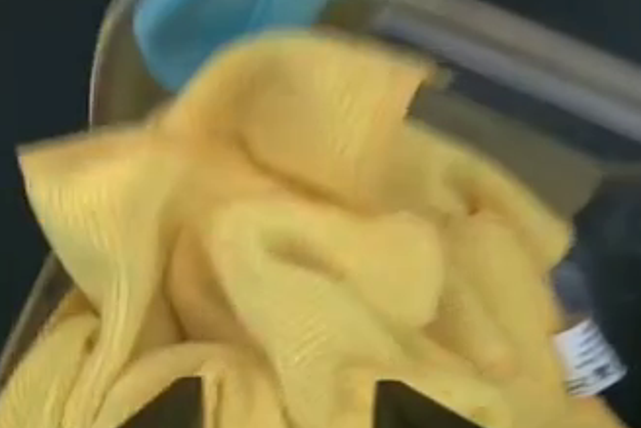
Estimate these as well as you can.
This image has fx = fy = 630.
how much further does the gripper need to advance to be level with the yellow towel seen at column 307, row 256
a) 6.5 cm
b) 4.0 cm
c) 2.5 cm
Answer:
b
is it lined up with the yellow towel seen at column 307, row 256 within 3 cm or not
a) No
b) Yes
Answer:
b
